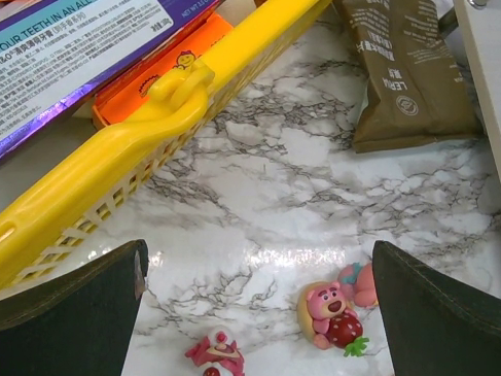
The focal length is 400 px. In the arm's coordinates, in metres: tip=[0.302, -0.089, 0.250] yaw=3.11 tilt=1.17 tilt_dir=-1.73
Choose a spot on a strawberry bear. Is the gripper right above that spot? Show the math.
Strawberry bear: at (329, 314)
Where the gripper would land: (189, 289)
Gap right in the image: about 0.123 m
Gap up in the image: about -0.021 m
Image right, in the arm's axes = (cos(yaw), sin(yaw)) = (cos(3.11), sin(3.11)) = (-1.000, 0.032)
Image up, in the arm's axes = (-sin(yaw), cos(yaw)) = (-0.032, -1.000)
Move = gap right * image right + gap up * image up = 0.123 * (-1.000, 0.032) + (-0.021) * (-0.032, -1.000) = (-0.122, 0.025) m
Goal = tip + move = (0.302, -0.089) + (-0.122, 0.025) = (0.180, -0.064) m
Length of the move = sqrt((-0.122)^2 + 0.025^2) = 0.125 m
Lined up (within 0.02 m)? 0.125 >= 0.02, so no
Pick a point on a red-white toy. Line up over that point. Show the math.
Red-white toy: at (217, 357)
Where the gripper would land: (189, 289)
Gap right in the image: about 0.021 m
Gap up in the image: about -0.054 m
Image right, in the arm's axes = (cos(yaw), sin(yaw)) = (cos(3.11), sin(3.11)) = (-1.000, 0.032)
Image up, in the arm's axes = (-sin(yaw), cos(yaw)) = (-0.032, -1.000)
Move = gap right * image right + gap up * image up = 0.021 * (-1.000, 0.032) + (-0.054) * (-0.032, -1.000) = (-0.019, 0.055) m
Goal = tip + move = (0.302, -0.089) + (-0.019, 0.055) = (0.283, -0.034) m
Length of the move = sqrt((-0.019)^2 + 0.055^2) = 0.058 m
Lined up already (within 0.02 m)? 0.058 >= 0.02, so no
